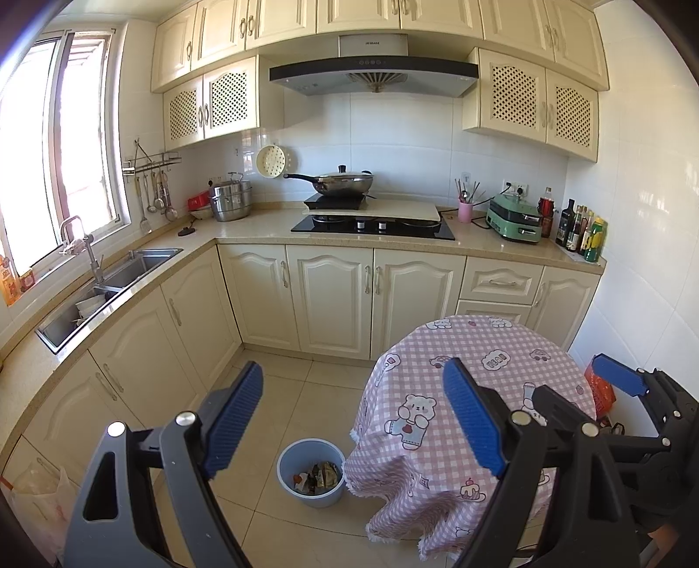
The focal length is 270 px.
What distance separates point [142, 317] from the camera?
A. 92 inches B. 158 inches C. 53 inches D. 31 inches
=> D. 31 inches
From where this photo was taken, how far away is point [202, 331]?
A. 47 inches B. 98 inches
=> A. 47 inches
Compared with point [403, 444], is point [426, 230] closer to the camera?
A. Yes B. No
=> B. No
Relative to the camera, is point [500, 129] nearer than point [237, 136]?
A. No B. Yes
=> B. Yes
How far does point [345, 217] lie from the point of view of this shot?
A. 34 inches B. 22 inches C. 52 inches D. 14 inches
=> C. 52 inches
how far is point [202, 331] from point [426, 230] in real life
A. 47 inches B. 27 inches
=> A. 47 inches
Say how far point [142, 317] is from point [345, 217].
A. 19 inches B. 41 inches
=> B. 41 inches
